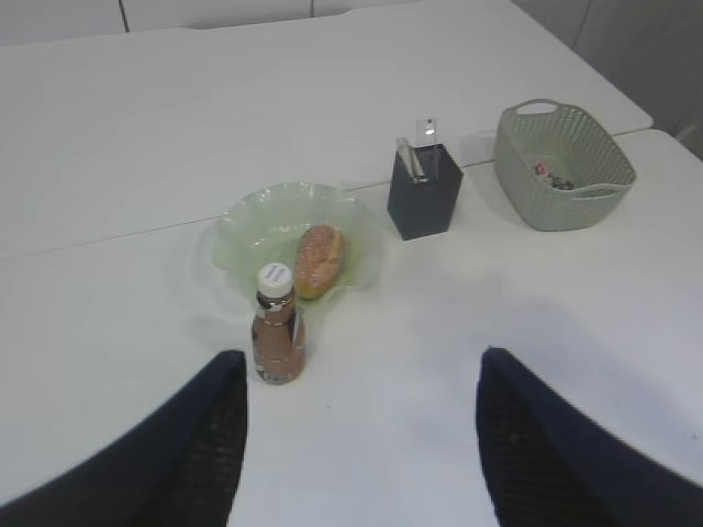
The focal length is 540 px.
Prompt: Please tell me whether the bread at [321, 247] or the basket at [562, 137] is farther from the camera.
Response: That would be the basket.

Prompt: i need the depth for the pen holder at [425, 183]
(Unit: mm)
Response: It's 705 millimeters away.

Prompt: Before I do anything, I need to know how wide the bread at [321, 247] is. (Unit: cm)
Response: Roughly 5.6 centimeters.

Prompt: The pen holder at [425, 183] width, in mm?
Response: Best guess: 92 millimeters.

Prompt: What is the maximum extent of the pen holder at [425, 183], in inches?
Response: 5.1 inches.

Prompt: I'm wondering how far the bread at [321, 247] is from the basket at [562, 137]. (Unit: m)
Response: About 0.478 meters apart.

